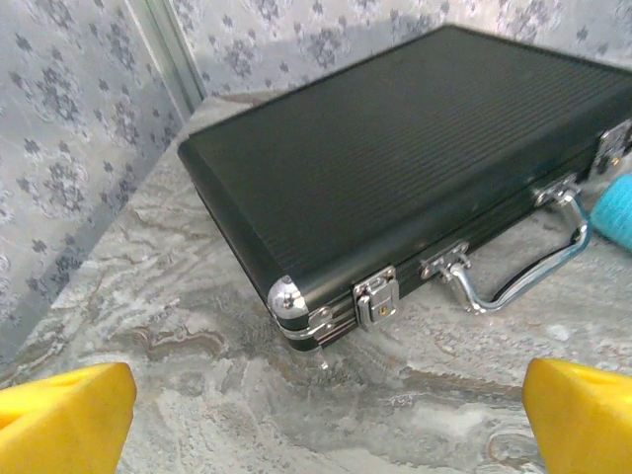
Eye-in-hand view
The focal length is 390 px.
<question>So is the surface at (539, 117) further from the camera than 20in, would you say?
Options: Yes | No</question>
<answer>No</answer>
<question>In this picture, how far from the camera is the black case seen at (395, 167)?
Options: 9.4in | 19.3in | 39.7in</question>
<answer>9.4in</answer>
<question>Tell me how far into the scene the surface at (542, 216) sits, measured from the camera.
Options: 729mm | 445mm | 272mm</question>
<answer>272mm</answer>
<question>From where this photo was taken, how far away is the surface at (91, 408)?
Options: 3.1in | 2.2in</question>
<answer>3.1in</answer>
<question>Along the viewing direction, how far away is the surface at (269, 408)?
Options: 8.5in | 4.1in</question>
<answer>8.5in</answer>
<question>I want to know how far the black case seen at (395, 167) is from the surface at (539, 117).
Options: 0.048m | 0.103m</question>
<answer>0.103m</answer>
